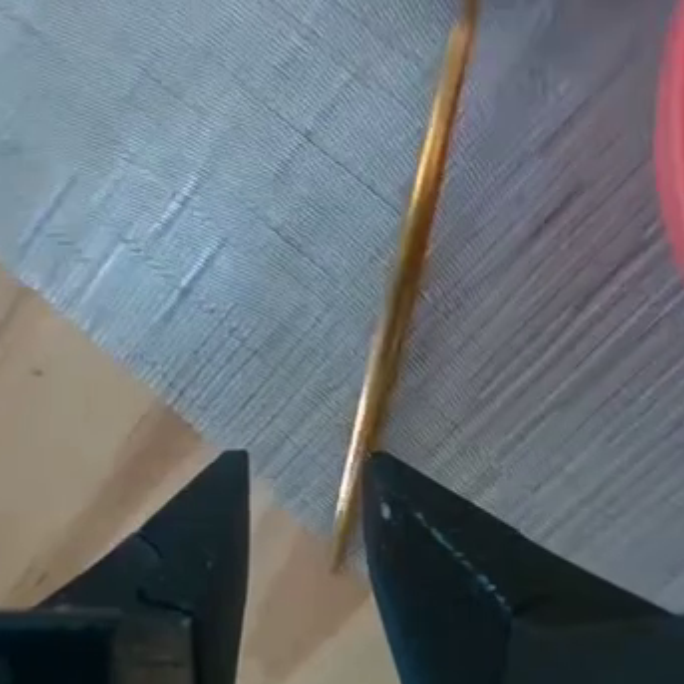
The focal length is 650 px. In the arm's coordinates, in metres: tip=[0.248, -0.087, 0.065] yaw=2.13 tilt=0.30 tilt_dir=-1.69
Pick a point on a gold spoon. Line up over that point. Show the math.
Gold spoon: pixel (405, 280)
Going straight down, the gripper lands at: (346, 392)
Error right in the image ≈ 0.015 m
Error up in the image ≈ 0.031 m
Image right, in the arm's axes = (cos(yaw), sin(yaw)) = (cos(2.13), sin(2.13)) = (-0.531, 0.848)
Image up, in the arm's axes = (-sin(yaw), cos(yaw)) = (-0.848, -0.531)
Move = error right × image right + error up × image up = 0.015 × (-0.531, 0.848) + 0.031 × (-0.848, -0.531) = (-0.034, -0.004) m
Goal = tip + move = (0.248, -0.087) + (-0.034, -0.004) = (0.214, -0.091) m
Length of the move = √((-0.034)² + (-0.004)²) = 0.034 m
Lined up to begin with (within 0.02 m)? 0.034 ≥ 0.02, so no
